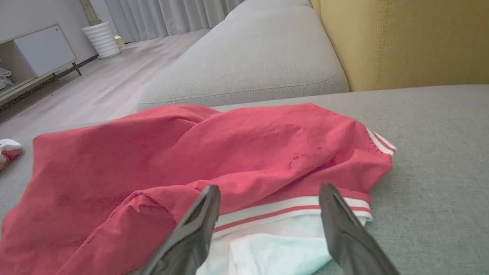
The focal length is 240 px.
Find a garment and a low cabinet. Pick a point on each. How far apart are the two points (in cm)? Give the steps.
Garment: pixel (171, 172), depth ≈ 22.3 cm
Low cabinet: pixel (44, 50), depth ≈ 209.7 cm
Difference in the image plane ≈ 218.8 cm
Depth difference = 209.7 − 22.3 = 187.4 cm
Total distance = √(difference in the image plane² + depth difference²) = √(218.8² + 187.4²) = 288.1 cm
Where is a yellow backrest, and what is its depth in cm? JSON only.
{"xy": [419, 24], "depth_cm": 41.2}
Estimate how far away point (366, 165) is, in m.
0.202
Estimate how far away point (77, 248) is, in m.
0.193
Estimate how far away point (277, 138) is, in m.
0.219
